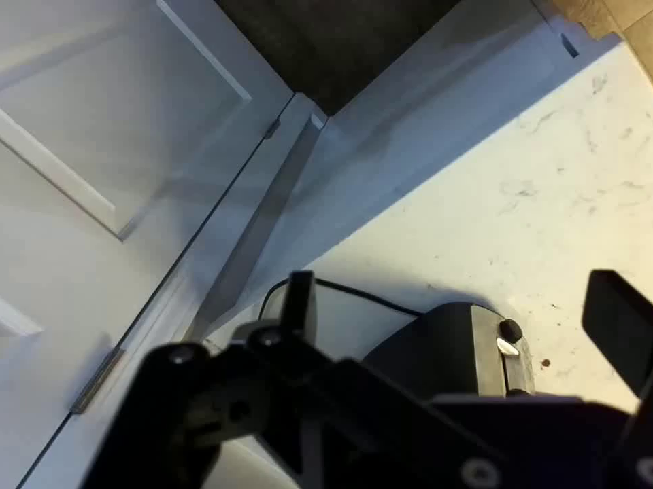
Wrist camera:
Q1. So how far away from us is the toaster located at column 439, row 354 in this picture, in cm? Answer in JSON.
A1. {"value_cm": 54.7}

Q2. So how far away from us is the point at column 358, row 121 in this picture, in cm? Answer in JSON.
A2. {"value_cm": 116.1}

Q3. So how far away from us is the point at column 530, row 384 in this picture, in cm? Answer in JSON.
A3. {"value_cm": 55.0}

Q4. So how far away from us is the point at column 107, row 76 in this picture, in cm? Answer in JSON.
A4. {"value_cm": 91.2}

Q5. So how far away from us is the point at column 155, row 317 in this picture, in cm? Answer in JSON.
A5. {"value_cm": 72.6}

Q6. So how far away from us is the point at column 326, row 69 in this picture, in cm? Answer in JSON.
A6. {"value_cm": 142.1}

